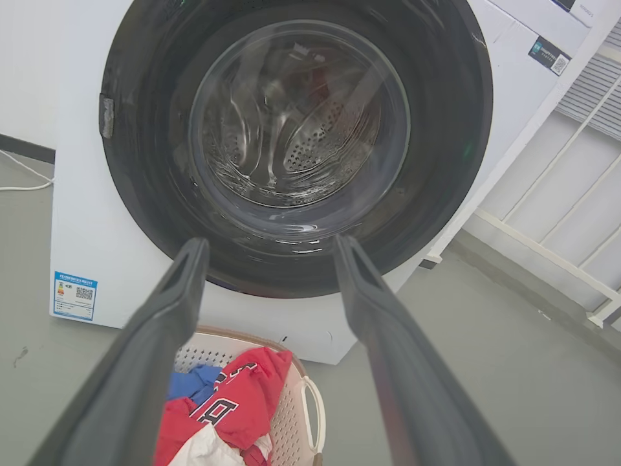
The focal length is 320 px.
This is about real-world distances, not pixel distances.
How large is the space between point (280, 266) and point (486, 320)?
3.693 ft

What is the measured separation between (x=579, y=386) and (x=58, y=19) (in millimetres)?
2042

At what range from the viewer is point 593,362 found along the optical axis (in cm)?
141.7

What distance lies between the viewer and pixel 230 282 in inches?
20.09

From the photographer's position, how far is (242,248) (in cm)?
49.2

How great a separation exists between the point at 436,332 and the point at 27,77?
1.473 metres

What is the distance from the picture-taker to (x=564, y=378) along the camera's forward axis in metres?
1.212

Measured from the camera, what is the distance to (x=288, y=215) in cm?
54.7

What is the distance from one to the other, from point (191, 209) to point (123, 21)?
0.239 m

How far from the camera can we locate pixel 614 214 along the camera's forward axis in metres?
1.700

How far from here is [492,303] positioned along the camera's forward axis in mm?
1467

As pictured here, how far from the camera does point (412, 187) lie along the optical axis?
473 mm

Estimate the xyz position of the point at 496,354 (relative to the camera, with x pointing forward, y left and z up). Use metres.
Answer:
(1.144, -0.639, -0.420)

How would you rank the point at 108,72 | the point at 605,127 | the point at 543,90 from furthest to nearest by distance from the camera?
the point at 605,127 → the point at 543,90 → the point at 108,72

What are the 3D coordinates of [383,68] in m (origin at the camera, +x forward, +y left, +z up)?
(0.393, -0.089, 0.203)

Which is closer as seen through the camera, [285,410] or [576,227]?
[285,410]

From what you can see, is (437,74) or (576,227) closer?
(437,74)

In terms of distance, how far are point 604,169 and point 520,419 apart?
151.5 cm

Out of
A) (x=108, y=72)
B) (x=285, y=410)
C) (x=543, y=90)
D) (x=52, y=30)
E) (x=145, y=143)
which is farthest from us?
(x=52, y=30)

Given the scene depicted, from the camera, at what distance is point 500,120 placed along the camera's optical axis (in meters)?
0.467

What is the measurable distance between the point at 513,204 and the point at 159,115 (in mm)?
2093

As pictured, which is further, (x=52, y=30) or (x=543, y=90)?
(x=52, y=30)

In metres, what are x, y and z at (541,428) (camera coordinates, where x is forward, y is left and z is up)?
(0.939, -0.661, -0.559)
